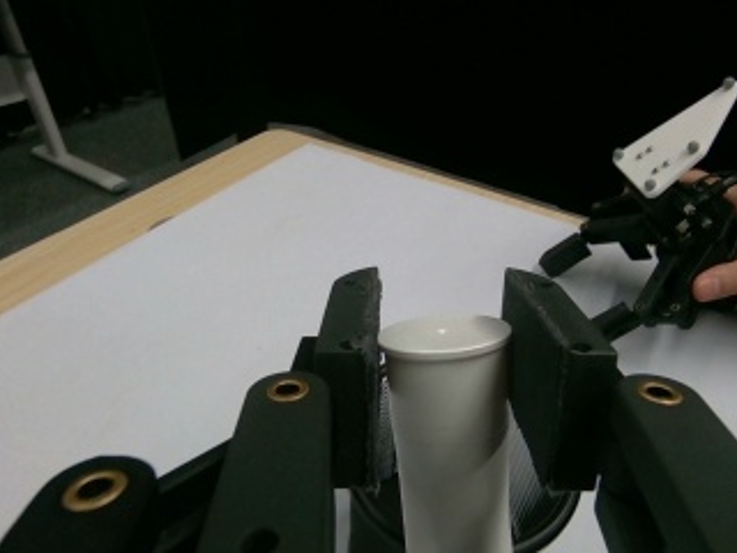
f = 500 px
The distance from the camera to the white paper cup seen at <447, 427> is 9.4 centimetres.
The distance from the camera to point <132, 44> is 248.5 centimetres.
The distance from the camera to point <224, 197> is 51.0 centimetres.
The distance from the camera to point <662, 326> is 36.9 centimetres.
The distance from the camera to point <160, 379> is 33.1 centimetres.
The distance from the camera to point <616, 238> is 37.5 centimetres.
